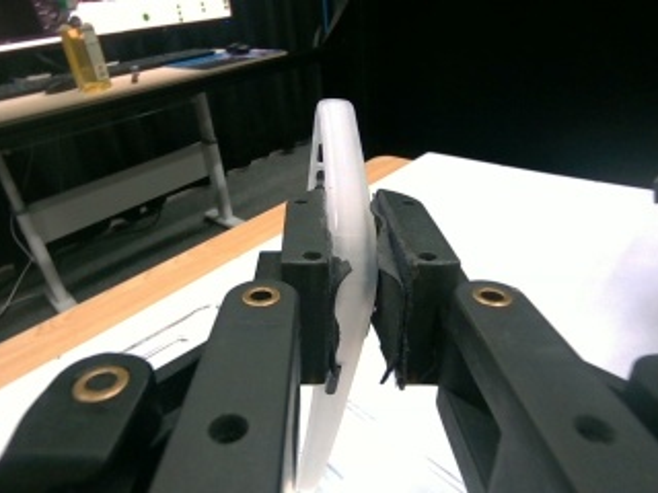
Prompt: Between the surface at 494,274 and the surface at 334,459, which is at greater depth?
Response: The surface at 494,274

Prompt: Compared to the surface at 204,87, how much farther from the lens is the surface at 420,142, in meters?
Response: Roughly 0.203 m

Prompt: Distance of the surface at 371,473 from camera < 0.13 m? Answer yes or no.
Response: No

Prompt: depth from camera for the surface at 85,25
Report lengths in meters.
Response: Roughly 1.108 m

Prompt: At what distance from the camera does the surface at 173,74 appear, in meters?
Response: Roughly 1.266 m

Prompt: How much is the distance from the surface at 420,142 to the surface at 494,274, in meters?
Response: Roughly 1.058 m

